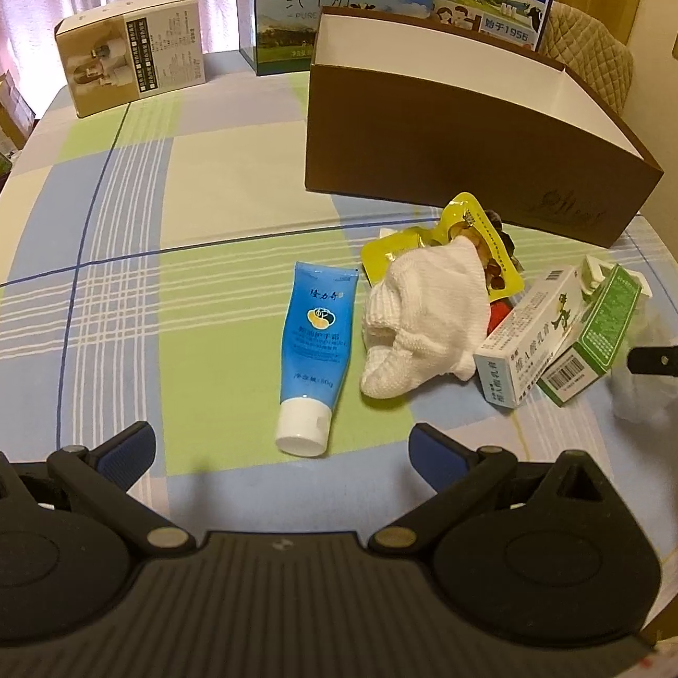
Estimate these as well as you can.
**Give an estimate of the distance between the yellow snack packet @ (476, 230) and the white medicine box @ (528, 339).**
8.7 cm.

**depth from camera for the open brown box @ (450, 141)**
25.3 cm.

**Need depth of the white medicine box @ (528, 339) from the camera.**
19.9 cm.

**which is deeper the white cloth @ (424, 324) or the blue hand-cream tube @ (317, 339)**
The blue hand-cream tube.

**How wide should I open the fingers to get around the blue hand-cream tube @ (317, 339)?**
3.9 cm.

